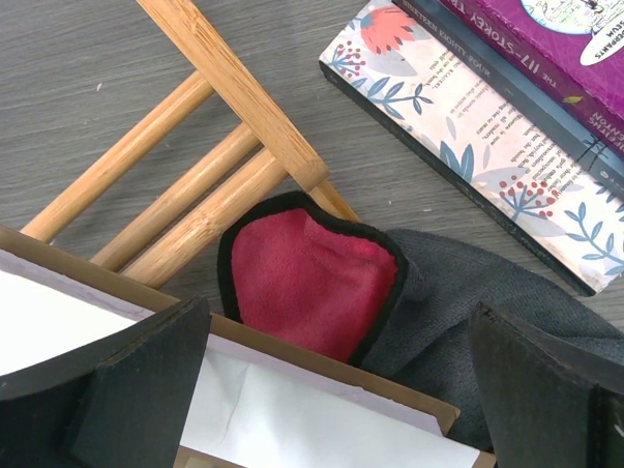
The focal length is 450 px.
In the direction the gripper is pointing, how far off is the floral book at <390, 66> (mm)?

About 156 mm.

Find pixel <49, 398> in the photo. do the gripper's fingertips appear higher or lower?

Higher.

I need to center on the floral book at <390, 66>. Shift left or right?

Right.

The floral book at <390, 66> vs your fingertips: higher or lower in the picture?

Higher.

